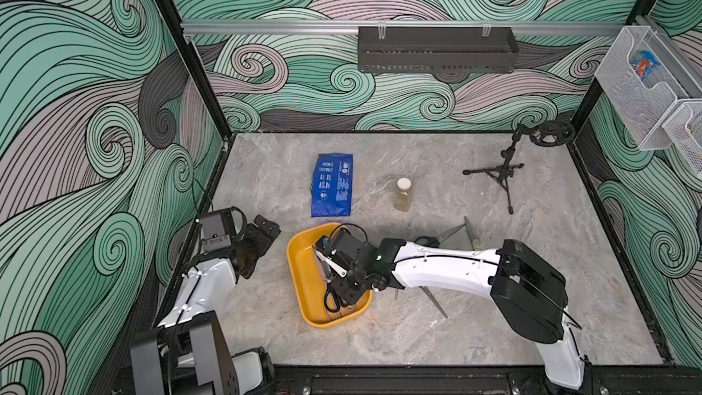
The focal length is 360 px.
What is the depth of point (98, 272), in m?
0.719
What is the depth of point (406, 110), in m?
1.217
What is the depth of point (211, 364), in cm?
42.0
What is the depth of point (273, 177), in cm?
112.2
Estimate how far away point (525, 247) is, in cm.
51.7
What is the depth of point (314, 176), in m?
1.076
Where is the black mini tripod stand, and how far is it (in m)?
(544, 133), 0.882 m
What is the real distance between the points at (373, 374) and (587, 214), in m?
0.723
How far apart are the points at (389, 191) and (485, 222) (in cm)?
28.6
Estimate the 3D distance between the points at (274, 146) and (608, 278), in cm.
102.7
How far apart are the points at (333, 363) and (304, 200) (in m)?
0.442
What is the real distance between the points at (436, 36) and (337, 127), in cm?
46.4
